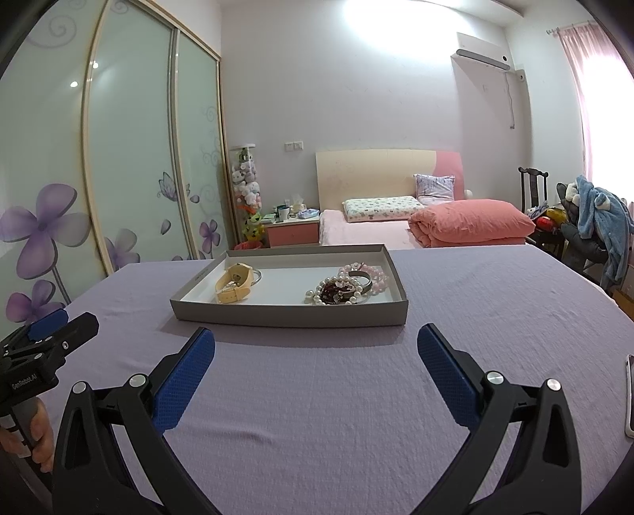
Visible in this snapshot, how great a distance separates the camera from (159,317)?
1.073 ft

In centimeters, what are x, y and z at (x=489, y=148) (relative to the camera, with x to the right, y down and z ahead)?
(188.6, -118.5, 198.8)

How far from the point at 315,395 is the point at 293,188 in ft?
7.36

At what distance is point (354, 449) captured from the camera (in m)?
0.14

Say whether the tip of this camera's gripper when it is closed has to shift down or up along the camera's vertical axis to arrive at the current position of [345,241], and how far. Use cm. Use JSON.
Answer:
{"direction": "up", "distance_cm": 13.0}

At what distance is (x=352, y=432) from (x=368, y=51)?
2725mm

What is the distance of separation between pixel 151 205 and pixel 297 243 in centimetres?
125.6

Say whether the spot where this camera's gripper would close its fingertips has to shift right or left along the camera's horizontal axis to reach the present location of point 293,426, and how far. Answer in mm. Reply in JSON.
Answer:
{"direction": "left", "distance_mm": 21}

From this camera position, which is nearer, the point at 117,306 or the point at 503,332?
the point at 503,332

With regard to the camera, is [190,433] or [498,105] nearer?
[190,433]

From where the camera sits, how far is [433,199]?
6.577 ft

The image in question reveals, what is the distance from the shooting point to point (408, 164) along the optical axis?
2094 mm

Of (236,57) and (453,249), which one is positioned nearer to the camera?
(453,249)

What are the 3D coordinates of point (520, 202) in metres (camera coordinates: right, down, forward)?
(2.474, -0.659, 2.138)

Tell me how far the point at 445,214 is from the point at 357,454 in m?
1.26

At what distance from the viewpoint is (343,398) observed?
0.19m

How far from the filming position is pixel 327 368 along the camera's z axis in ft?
0.75

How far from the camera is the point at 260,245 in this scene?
2.14m

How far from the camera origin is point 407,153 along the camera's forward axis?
206.6cm

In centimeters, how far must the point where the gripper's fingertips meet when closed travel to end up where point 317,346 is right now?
14.7

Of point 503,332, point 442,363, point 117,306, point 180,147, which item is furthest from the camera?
point 180,147

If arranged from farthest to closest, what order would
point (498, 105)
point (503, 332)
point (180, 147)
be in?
1. point (498, 105)
2. point (180, 147)
3. point (503, 332)

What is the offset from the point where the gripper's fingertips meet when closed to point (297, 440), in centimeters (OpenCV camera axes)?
(-1.6, 10.9, 2.4)

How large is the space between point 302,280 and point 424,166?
2180mm

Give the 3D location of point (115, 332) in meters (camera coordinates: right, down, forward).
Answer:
(-0.326, 0.123, 0.282)

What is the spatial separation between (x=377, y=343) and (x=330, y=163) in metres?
2.12

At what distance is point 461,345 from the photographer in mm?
228
